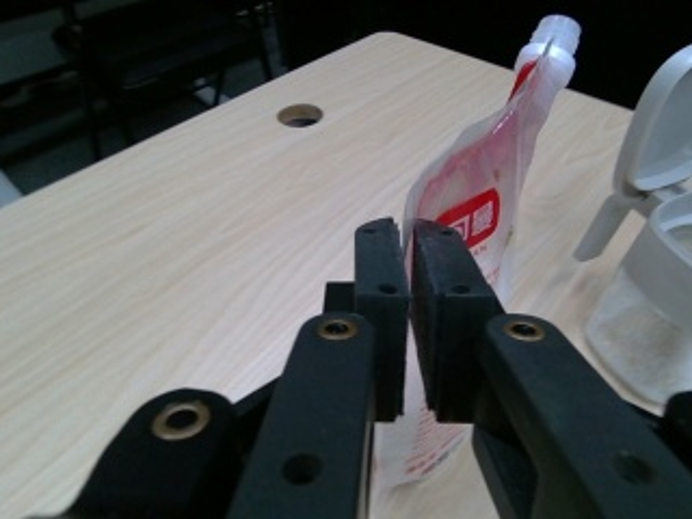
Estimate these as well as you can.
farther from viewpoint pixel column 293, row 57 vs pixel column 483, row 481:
pixel column 293, row 57
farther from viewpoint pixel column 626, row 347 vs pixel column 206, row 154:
pixel column 206, row 154
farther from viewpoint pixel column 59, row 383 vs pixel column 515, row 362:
pixel column 59, row 383
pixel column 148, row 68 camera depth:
1077 mm
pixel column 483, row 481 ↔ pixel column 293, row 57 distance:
1460 mm
